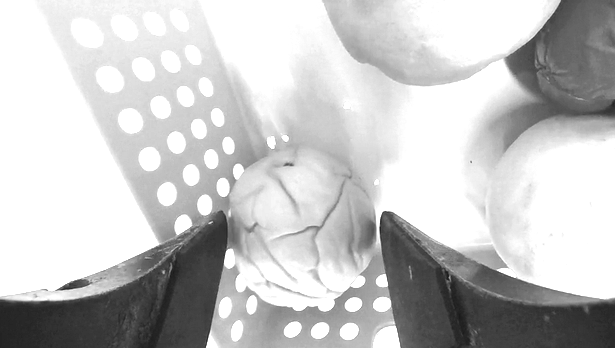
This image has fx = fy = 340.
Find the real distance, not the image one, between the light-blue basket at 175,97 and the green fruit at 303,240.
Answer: ~3 in
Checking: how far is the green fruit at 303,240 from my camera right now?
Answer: ~5 in
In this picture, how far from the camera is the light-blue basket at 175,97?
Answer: ~5 in
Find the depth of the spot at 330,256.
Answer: ~5 in
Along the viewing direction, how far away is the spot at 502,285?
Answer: ~3 in
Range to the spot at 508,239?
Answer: ~5 in
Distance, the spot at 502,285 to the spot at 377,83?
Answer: ~4 in
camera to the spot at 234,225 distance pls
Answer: ~6 in
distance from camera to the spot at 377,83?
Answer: ~6 in
